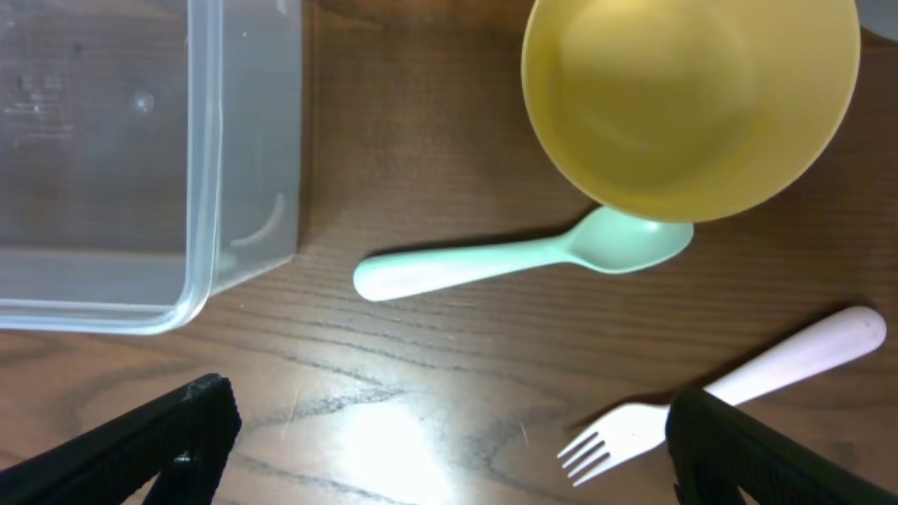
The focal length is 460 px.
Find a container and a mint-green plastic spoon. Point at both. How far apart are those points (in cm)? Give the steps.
Container: pixel (150, 91), depth ≈ 23.5 cm
Mint-green plastic spoon: pixel (615, 244), depth ≈ 21.2 cm
Offset across the image ≈ 24.6 cm
Depth offset = 23.5 - 21.2 = 2.3 cm
Straight-line distance = √(offset across the image² + depth offset²) = √(24.6² + 2.3²) = 24.7 cm
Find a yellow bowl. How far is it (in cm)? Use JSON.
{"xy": [688, 91], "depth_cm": 20.8}
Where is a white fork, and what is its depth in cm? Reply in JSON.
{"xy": [625, 434], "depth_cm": 22.3}
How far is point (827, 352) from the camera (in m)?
0.208
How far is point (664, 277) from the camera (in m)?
0.218
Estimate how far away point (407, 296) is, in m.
0.232
